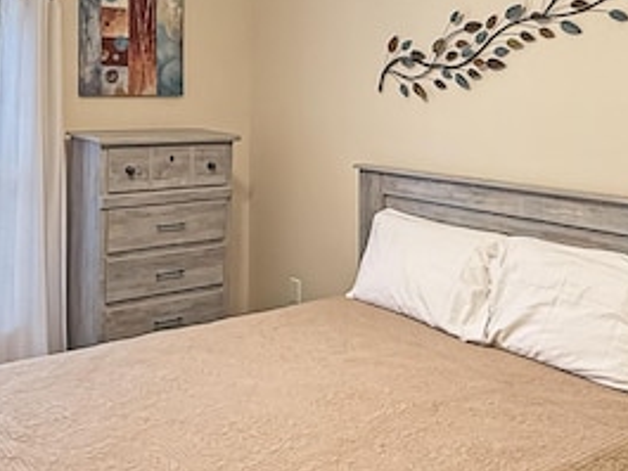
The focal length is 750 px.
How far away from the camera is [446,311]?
9.02 ft

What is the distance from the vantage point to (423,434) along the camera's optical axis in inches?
77.3

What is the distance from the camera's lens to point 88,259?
337 cm

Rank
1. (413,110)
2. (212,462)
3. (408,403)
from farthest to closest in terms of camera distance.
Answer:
(413,110) > (408,403) > (212,462)

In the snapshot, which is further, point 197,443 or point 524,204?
point 524,204

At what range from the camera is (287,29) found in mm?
3937

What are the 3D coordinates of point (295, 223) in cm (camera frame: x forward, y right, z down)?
(403, -11, -7)

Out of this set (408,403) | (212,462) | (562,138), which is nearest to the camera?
(212,462)

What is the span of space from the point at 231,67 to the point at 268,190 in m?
0.72

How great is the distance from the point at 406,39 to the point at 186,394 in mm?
1916

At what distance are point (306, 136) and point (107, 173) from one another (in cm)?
112

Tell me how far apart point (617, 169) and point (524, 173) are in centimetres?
36

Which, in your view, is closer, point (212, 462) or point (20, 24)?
point (212, 462)

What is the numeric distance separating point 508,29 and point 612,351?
4.15 ft

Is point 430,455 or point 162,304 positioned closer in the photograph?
point 430,455

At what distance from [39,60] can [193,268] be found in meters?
1.20

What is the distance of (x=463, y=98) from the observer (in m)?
3.11

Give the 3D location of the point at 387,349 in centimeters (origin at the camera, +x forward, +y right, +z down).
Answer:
(256, 23, 37)

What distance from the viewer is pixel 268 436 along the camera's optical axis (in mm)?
1914

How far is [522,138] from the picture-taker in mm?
2933

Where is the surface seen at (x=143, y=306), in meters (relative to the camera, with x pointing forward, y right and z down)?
(3.40, -0.78, 0.32)

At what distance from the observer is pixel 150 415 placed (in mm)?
1997

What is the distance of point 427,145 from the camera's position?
129 inches
